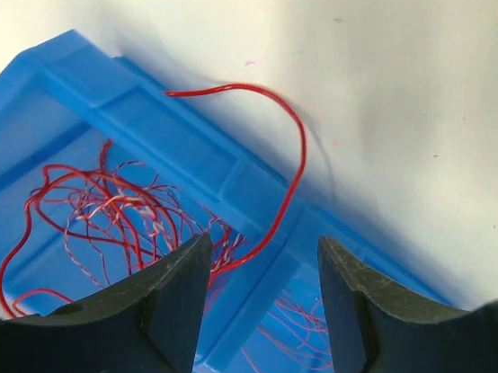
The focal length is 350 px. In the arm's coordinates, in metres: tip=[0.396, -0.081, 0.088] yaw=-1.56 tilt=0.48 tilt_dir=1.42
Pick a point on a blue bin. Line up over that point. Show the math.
Blue bin: pixel (64, 97)
Going straight down, the gripper lands at: (325, 146)
Error right in the image ≈ -0.113 m
Error up in the image ≈ 0.033 m
Image right, in the arm's axes = (cos(yaw), sin(yaw)) = (cos(-1.56), sin(-1.56)) = (0.011, -1.000)
Image up, in the arm's axes = (-sin(yaw), cos(yaw)) = (1.000, 0.011)
Move = error right · image right + error up · image up = -0.113 · (0.011, -1.000) + 0.033 · (1.000, 0.011) = (0.032, 0.113) m
Goal = tip + move = (0.396, -0.081) + (0.032, 0.113) = (0.428, 0.032) m
Distance to move = √(0.032² + 0.113²) = 0.117 m
Lined up before the move (within 0.02 m)? 0.117 ≥ 0.02, so no
